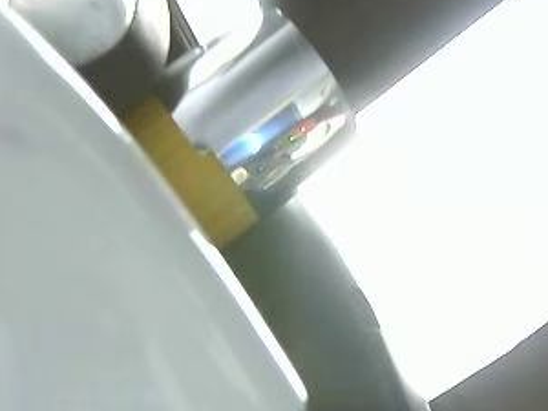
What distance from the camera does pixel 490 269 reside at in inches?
24.20

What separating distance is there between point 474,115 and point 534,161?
96 millimetres

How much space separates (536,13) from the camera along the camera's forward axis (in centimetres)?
45.8

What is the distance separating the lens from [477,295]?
24.84 inches

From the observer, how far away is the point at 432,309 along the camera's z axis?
2.048 ft

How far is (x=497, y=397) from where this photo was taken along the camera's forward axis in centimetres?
185.3

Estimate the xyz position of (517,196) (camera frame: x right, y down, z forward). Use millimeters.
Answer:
(233, -9, 566)

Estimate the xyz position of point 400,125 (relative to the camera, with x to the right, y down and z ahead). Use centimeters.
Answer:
(10.2, -6.4, 48.4)

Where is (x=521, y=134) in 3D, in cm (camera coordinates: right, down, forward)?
(21.8, -6.3, 52.3)

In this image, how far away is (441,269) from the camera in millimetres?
593

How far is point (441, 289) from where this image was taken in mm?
610

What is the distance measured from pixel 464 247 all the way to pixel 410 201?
95mm

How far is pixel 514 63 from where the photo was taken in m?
0.478

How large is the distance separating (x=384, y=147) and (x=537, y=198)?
0.191 metres

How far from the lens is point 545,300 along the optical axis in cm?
67.4
